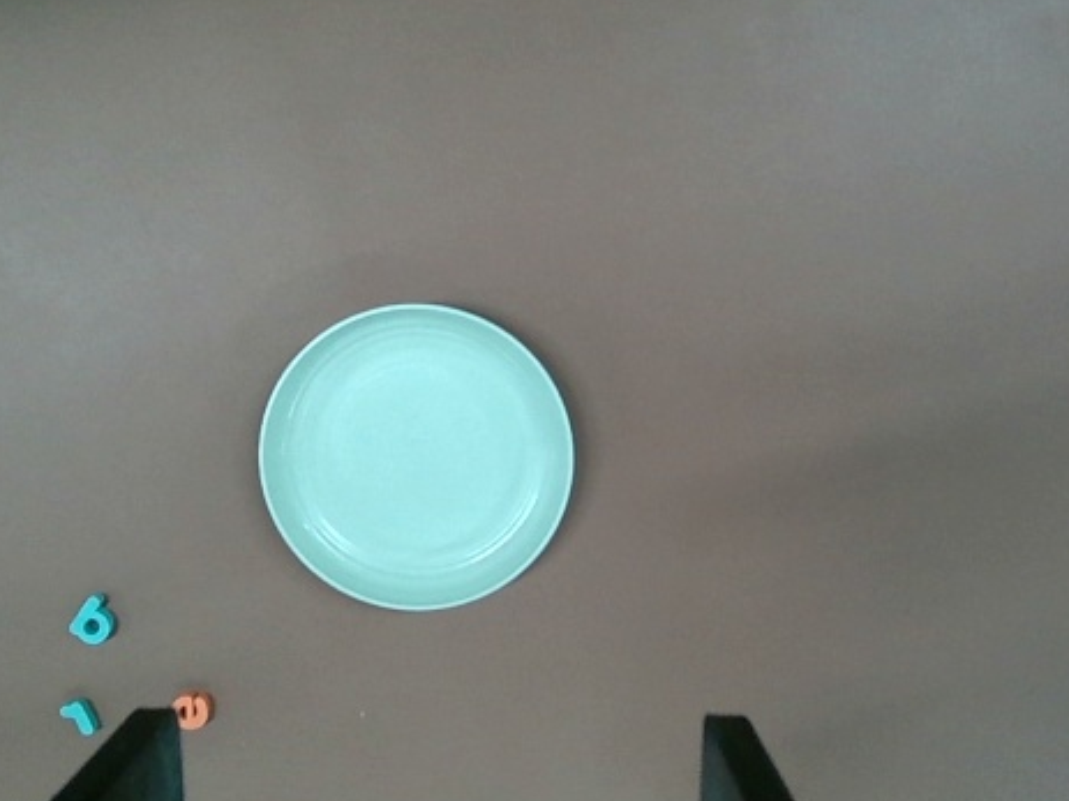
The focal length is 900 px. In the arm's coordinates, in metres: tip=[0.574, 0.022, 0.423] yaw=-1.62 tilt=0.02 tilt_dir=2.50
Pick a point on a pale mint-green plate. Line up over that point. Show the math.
Pale mint-green plate: pixel (414, 451)
Going straight down, the gripper lands at: (494, 414)
Error right in the image ≈ -0.053 m
Error up in the image ≈ -0.023 m
Image right, in the arm's axes = (cos(yaw), sin(yaw)) = (cos(-1.62), sin(-1.62)) = (-0.049, -0.999)
Image up, in the arm's axes = (-sin(yaw), cos(yaw)) = (0.999, -0.049)
Move = error right · image right + error up · image up = -0.053 · (-0.049, -0.999) + (-0.023) · (0.999, -0.049) = (-0.020, 0.054) m
New position = tip + move = (0.574, 0.022) + (-0.020, 0.054) = (0.554, 0.076) m
Length of the move = √((-0.020)² + 0.054²) = 0.058 m
Lined up before moving (within 0.02 m)? 0.058 ≥ 0.02, so no
